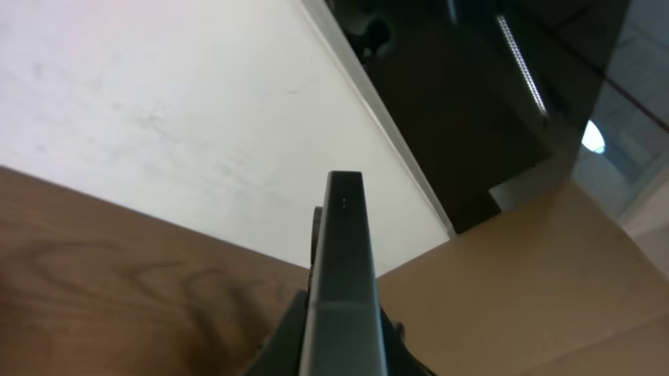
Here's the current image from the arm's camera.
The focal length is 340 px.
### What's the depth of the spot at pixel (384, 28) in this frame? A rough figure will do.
0.45 metres.

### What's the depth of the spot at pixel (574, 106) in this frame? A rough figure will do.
0.80 metres.

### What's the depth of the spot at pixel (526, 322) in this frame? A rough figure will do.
0.93 metres.

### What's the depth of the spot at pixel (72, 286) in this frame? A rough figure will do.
0.36 metres.

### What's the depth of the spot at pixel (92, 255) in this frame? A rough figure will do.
0.40 metres.

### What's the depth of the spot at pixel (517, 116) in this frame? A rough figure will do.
0.74 metres.

